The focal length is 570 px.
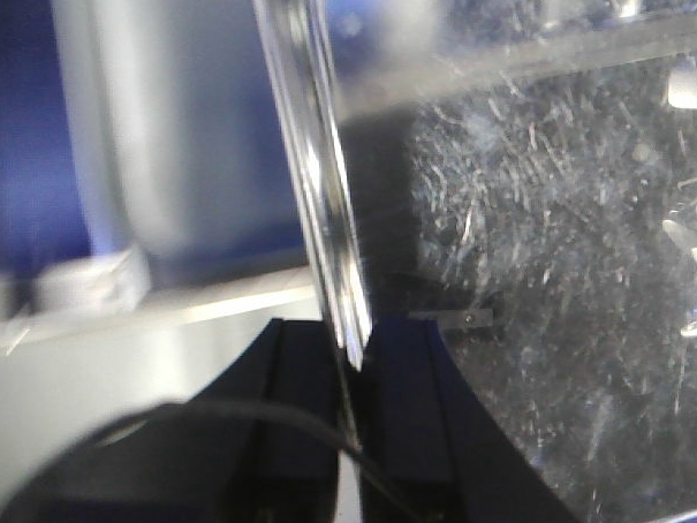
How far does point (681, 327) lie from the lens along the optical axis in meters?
0.16

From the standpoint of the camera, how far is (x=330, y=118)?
0.476 feet

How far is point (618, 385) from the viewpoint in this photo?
16.2 centimetres

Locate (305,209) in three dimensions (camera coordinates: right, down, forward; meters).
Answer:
(-0.011, -0.014, 0.147)

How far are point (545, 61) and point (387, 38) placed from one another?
0.142ft

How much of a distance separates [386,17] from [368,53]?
11mm

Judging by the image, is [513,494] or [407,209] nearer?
[513,494]

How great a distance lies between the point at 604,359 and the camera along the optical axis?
161 millimetres

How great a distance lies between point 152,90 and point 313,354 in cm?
19.4

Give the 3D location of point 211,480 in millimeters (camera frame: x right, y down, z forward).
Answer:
(-15, 23, 61)

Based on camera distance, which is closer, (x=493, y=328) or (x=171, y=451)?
(x=171, y=451)

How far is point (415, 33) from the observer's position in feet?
0.47

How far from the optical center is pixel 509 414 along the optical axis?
0.16 m

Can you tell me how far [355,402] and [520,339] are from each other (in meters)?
0.08

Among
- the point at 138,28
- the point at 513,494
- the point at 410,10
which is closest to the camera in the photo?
the point at 513,494

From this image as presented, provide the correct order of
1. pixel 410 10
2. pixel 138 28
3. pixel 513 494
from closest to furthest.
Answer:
1. pixel 513 494
2. pixel 410 10
3. pixel 138 28

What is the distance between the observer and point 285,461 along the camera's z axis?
0.237ft

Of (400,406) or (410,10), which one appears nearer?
(400,406)

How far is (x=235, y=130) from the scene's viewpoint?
25.2 centimetres

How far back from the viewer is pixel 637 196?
0.16 meters

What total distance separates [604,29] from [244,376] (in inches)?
5.20

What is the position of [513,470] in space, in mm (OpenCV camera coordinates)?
(20, 26, 71)

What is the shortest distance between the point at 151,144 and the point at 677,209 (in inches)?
7.98
